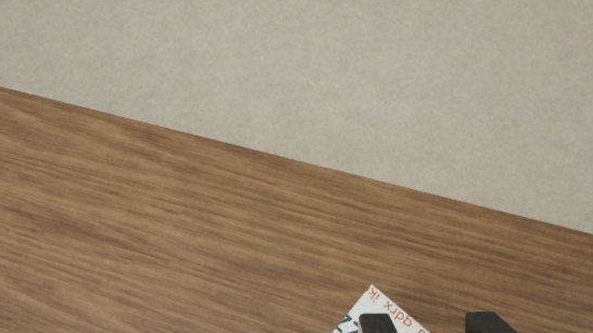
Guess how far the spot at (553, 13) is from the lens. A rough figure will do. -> 1.5 metres
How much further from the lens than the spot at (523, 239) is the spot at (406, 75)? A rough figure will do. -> 1.1 metres
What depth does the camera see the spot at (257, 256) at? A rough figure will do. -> 0.3 metres
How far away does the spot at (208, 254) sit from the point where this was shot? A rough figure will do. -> 0.3 metres
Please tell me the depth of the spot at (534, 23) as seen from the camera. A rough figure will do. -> 1.5 metres
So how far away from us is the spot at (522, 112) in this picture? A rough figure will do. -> 1.2 metres
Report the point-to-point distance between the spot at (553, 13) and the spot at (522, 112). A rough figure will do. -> 0.6 metres
